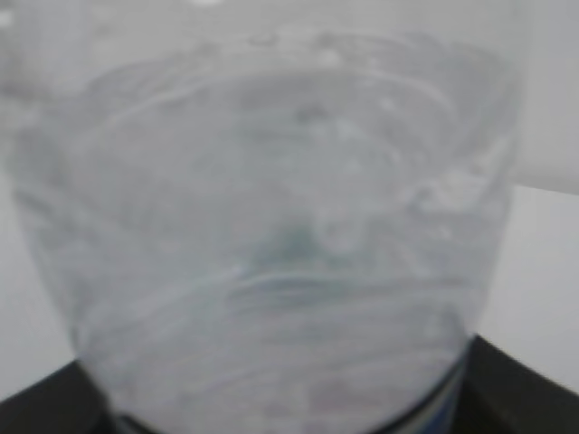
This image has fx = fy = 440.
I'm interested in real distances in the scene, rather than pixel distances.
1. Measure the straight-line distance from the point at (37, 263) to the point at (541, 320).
288 millimetres
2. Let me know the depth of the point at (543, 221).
267 millimetres
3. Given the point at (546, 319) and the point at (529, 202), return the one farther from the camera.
the point at (529, 202)
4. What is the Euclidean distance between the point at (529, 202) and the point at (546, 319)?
101 millimetres
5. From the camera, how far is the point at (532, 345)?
196 millimetres
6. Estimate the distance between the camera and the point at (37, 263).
285 millimetres
